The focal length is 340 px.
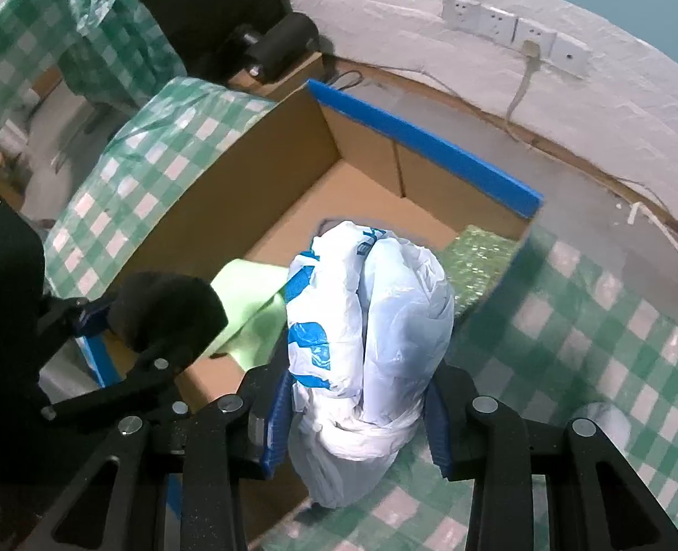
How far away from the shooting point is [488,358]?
0.262m

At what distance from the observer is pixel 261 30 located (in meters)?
0.777

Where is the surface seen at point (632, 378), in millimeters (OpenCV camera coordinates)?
(287, 109, 233)

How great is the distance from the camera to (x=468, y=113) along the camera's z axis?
31.14 inches

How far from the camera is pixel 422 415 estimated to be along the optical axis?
0.095 metres

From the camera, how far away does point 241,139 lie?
25.9 cm

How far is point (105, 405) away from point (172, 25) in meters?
0.845

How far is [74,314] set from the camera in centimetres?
14.4

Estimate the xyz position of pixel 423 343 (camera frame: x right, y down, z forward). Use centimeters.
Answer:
(2.1, 1.7, 8.1)

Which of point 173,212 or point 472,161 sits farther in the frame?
point 173,212

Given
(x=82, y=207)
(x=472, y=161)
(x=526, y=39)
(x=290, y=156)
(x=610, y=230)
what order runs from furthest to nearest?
(x=610, y=230) > (x=526, y=39) > (x=82, y=207) > (x=290, y=156) > (x=472, y=161)

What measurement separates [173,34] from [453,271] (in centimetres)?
82.8

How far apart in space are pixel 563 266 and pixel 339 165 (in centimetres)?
25.2

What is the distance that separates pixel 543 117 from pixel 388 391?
2.768ft

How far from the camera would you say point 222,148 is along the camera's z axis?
0.409 metres

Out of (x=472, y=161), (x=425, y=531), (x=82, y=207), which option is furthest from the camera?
(x=82, y=207)

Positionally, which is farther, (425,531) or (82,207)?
(82,207)

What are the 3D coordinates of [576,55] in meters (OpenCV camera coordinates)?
(0.471, -0.435, 0.449)

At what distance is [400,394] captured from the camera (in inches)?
3.35

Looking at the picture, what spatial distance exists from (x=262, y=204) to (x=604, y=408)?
366 mm

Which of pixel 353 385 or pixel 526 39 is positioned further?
pixel 526 39

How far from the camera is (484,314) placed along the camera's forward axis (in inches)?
10.59

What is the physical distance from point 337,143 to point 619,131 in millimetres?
677
